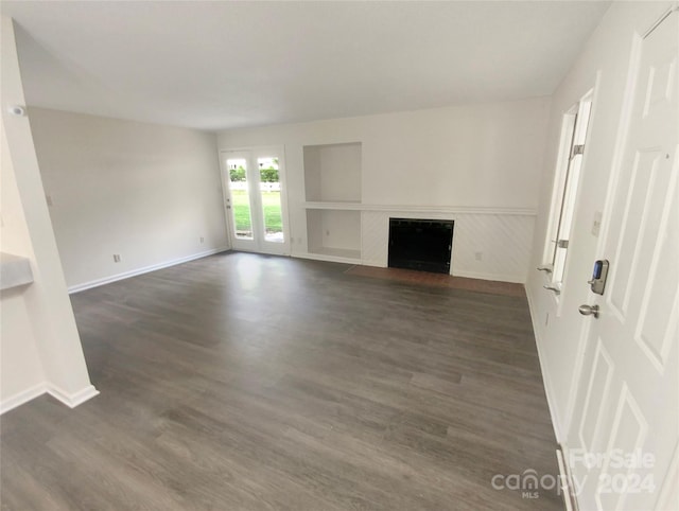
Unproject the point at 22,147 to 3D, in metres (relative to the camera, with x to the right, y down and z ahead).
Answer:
(-1.80, -0.61, 1.71)

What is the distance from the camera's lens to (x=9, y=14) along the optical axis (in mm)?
1692

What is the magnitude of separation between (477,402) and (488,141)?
3.45 metres

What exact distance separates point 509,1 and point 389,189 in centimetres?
317

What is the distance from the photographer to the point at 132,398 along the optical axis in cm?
211

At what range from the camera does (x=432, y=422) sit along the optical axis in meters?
1.86

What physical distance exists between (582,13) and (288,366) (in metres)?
3.07

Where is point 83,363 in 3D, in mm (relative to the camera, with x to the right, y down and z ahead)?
(-1796, 755, 2109)

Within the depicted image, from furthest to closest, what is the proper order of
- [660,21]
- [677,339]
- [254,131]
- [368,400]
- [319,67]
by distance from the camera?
[254,131] → [319,67] → [368,400] → [660,21] → [677,339]

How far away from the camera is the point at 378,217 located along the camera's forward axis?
5008mm

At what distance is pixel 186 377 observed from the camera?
2.32m

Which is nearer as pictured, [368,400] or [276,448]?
[276,448]

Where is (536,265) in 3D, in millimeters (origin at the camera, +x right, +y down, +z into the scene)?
(2265, 116, 3463)

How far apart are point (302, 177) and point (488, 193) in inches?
122

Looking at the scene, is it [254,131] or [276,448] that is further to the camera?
[254,131]

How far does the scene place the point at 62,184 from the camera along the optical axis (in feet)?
13.0

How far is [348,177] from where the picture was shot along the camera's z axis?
5.69m

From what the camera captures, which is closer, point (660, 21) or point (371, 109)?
point (660, 21)

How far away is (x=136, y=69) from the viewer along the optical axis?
8.43 ft

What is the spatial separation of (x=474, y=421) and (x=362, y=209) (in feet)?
12.2

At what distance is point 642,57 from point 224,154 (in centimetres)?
625

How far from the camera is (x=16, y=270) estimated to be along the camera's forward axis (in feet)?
6.02

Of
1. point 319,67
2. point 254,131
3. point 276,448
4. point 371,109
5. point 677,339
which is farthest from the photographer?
point 254,131
